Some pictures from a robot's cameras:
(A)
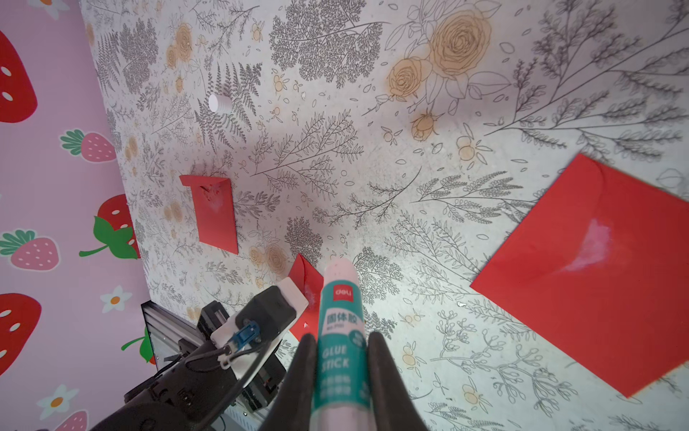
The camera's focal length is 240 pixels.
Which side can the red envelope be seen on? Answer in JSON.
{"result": "right"}
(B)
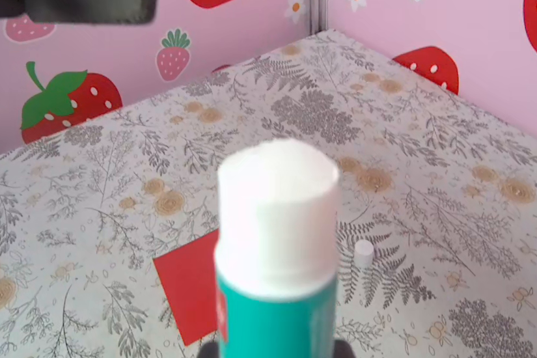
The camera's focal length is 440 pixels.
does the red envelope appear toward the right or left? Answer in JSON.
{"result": "left"}
